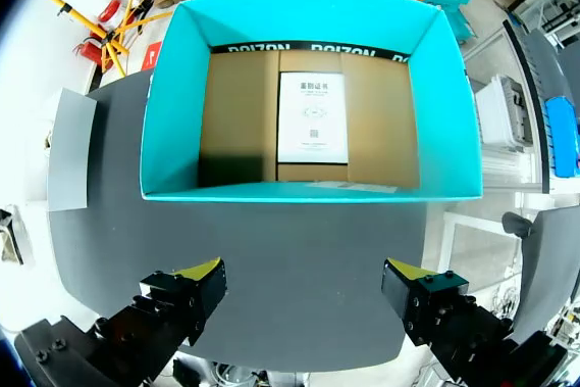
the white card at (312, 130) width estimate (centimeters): 11
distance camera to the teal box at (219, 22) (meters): 0.25
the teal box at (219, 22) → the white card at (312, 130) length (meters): 0.25
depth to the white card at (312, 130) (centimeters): 35
